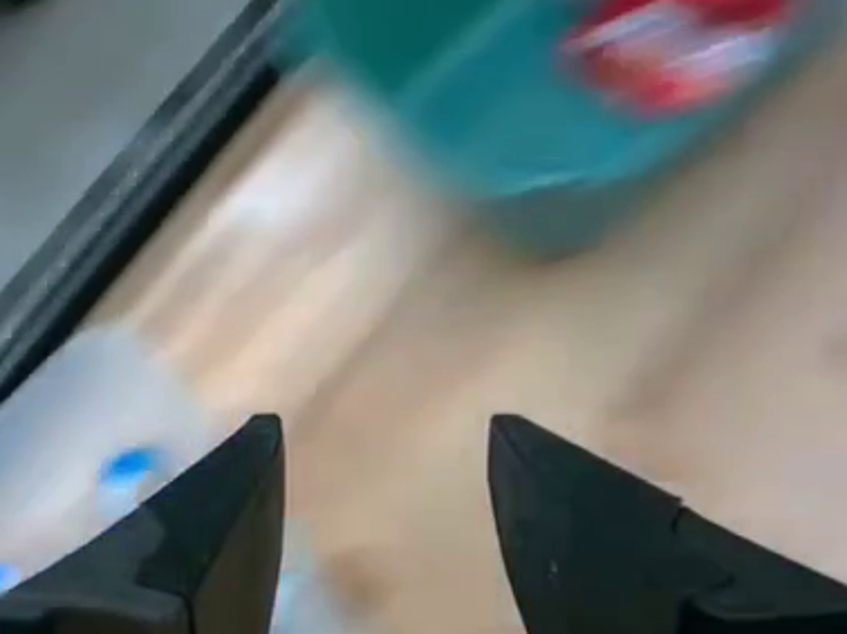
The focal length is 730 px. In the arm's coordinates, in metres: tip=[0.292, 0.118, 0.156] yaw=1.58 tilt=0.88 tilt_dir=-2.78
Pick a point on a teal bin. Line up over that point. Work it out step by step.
Teal bin: pixel (433, 10)
Going straight down, the gripper lands at: (538, 573)
Error right in the image ≈ -0.011 m
Error up in the image ≈ 0.233 m
Image right, in the arm's axes = (cos(yaw), sin(yaw)) = (cos(1.58), sin(1.58)) = (-0.009, 1.000)
Image up, in the arm's axes = (-sin(yaw), cos(yaw)) = (-1.000, -0.009)
Move = error right × image right + error up × image up = -0.011 × (-0.009, 1.000) + 0.233 × (-1.000, -0.009) = (-0.233, -0.013) m
New position = tip + move = (0.292, 0.118) + (-0.233, -0.013) = (0.059, 0.105) m
Distance to move = √((-0.233)² + (-0.013)²) = 0.233 m
Lined up before the move (within 0.02 m)? 0.233 ≥ 0.02, so no
